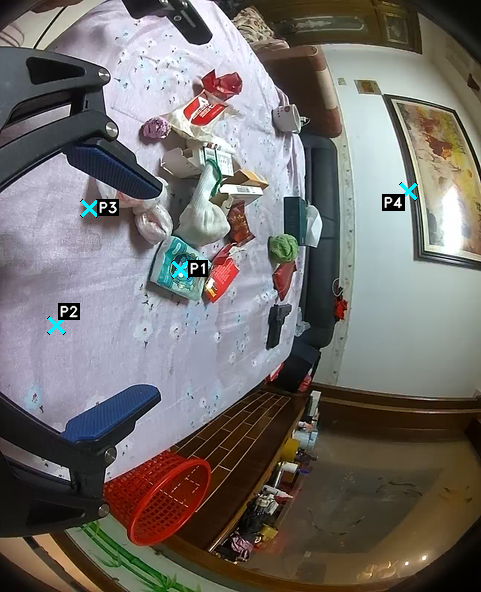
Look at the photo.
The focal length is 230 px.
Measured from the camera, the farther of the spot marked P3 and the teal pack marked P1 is the teal pack marked P1.
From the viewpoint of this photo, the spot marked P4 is 1.360 meters away.
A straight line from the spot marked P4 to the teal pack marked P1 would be 2.174 meters long.
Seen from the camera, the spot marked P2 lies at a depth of 0.146 meters.
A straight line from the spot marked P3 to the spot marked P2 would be 0.102 meters long.
